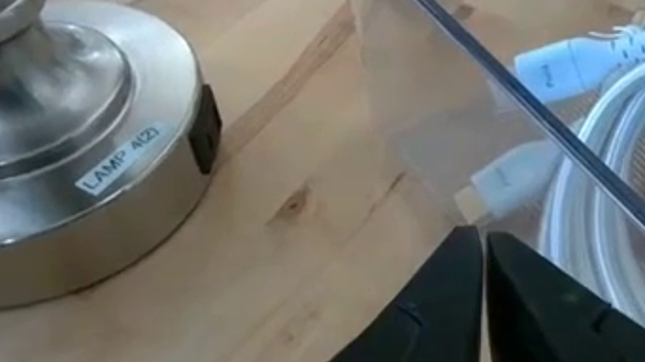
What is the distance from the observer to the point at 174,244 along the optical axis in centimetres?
23.5

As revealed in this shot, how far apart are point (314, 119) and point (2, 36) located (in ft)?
0.393

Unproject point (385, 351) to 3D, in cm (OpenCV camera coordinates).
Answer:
(0.7, 1.8, 6.5)

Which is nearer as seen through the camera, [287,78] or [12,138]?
[12,138]

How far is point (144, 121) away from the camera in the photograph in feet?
0.743

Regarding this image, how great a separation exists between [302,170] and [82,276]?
3.42 inches

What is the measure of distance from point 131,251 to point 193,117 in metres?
0.051

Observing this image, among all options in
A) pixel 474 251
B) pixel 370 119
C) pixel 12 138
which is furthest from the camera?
pixel 370 119

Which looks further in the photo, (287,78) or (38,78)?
(287,78)

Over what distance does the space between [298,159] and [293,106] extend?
32mm

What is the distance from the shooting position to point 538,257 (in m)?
0.090

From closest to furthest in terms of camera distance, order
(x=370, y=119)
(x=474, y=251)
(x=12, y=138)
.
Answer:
(x=474, y=251) < (x=12, y=138) < (x=370, y=119)

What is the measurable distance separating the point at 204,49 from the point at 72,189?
12.1 centimetres

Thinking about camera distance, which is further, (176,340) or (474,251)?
(176,340)

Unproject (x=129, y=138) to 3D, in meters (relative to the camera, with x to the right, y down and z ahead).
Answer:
(-0.064, -0.015, 0.221)

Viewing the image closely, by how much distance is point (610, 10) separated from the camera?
1.008ft

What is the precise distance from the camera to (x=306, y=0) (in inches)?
13.06

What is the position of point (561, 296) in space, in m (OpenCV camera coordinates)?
(0.030, 0.015, 0.075)

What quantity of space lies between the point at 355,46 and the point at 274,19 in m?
0.047

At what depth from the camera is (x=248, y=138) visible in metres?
0.269

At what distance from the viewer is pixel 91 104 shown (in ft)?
0.726

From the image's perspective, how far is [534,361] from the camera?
0.072 m

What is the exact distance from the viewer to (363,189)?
24.7 centimetres
